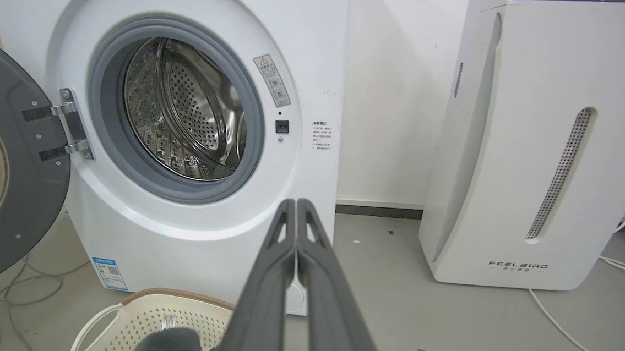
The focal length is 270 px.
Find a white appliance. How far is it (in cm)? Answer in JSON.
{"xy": [193, 82], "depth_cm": 80.9}
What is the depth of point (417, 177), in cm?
95.5
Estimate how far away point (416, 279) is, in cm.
77.4
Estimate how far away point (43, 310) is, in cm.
70.1
